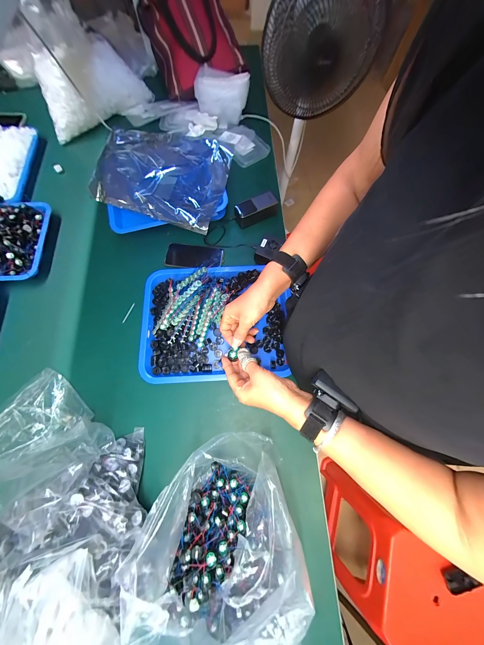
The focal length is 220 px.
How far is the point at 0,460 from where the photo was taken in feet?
1.46

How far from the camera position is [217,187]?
0.61m

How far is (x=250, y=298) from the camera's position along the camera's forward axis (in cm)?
37.0

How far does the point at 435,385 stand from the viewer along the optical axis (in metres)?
0.17

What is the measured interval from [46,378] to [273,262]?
592 millimetres

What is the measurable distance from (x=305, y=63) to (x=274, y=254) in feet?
1.65

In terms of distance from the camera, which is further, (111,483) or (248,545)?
(111,483)

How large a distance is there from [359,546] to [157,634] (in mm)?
1323

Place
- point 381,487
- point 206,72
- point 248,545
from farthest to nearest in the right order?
point 206,72, point 248,545, point 381,487

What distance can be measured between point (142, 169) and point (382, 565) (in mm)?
1404

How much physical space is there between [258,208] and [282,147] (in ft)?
1.36

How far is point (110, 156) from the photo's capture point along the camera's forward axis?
0.58m

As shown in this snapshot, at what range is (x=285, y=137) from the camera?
82.8 cm

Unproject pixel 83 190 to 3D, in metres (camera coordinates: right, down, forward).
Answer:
(-0.509, -0.426, 0.701)

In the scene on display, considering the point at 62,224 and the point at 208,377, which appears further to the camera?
the point at 62,224

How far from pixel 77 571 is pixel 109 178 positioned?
818mm

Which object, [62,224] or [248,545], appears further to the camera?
[62,224]

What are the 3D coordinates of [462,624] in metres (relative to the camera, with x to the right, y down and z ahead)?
(0.610, 0.837, 0.604)

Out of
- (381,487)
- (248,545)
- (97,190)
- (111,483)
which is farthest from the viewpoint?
(97,190)

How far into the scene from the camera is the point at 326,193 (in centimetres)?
34.2

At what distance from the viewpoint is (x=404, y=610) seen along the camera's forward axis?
638 millimetres

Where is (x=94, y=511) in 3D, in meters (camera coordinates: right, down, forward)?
(-0.260, 0.334, 0.384)

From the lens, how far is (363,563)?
41.36 inches
